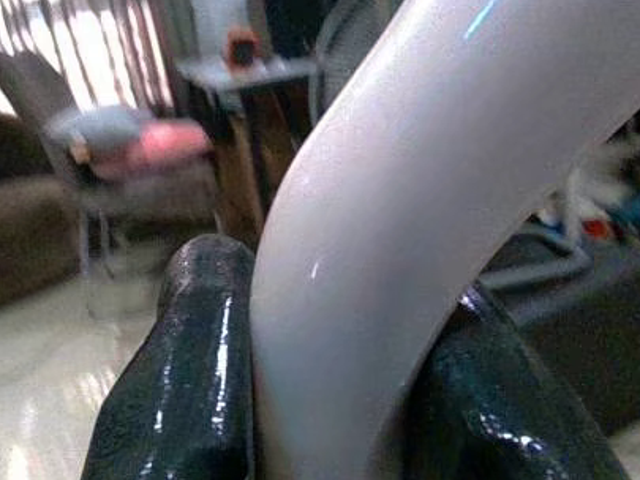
<question>how far the spot near (438, 187) from the spot at pixel (278, 397)
Measure in centimetres. Reply in plain English.</question>
<answer>A straight line from the spot near (438, 187) to the spot at pixel (278, 397) would be 2.9cm long.</answer>
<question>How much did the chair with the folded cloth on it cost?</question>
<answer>Can't tell from the photo.</answer>
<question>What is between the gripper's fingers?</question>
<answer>A smooth, curved, pale object is between the two dark, shiny fingers.</answer>
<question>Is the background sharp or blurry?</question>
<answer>Blurry</answer>
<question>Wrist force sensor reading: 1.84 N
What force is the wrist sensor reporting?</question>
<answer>The wrist sensor is reporting 1.84 N.</answer>
<question>camera to the spot near (438, 187) distance pls
Measure in centimetres. Reply in plain English.</question>
<answer>From the lens, the spot near (438, 187) is about 6.2cm away.</answer>
